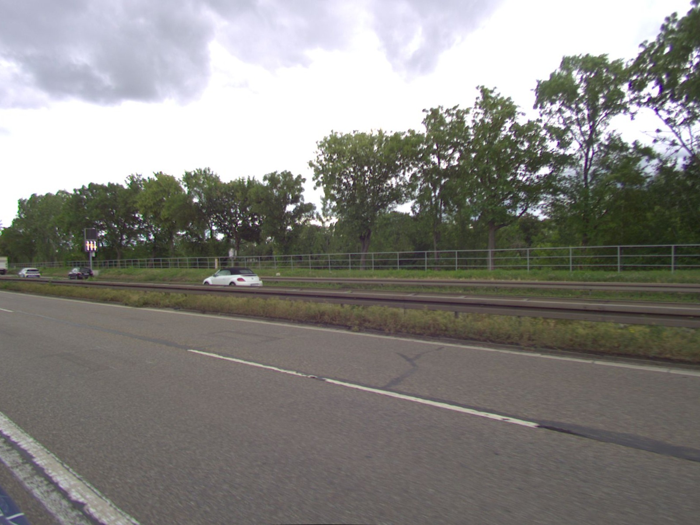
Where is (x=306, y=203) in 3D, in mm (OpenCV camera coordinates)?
(-4397, -5702, 42862)

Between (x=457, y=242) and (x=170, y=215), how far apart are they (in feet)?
106

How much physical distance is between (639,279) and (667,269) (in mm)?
4700

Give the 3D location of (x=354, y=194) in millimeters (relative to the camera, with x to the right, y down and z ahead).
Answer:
(304, -5449, 35977)

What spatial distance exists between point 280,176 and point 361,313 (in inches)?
1240

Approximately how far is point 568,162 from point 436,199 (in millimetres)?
8666

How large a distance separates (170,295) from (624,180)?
87.6ft

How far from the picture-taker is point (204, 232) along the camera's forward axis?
49535 mm

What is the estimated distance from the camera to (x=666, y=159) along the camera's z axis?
95.6 feet

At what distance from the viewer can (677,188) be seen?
92.1 ft

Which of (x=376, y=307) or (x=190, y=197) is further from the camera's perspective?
(x=190, y=197)

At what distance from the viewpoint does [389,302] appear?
1045 cm

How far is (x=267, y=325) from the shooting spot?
1099 centimetres

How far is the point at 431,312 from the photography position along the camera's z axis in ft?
32.4

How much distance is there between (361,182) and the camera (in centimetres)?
3882

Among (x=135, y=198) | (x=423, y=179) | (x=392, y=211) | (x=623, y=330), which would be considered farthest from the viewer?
(x=135, y=198)

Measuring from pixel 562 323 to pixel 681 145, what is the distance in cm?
2094

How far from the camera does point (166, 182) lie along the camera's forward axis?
5615 centimetres

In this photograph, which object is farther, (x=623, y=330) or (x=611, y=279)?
(x=611, y=279)

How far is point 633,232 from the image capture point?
28.2 m

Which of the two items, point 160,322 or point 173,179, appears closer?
point 160,322

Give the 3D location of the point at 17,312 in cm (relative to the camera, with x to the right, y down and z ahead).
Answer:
(-1183, 173, 1487)

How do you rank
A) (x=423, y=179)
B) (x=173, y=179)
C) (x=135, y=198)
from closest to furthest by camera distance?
(x=423, y=179), (x=173, y=179), (x=135, y=198)
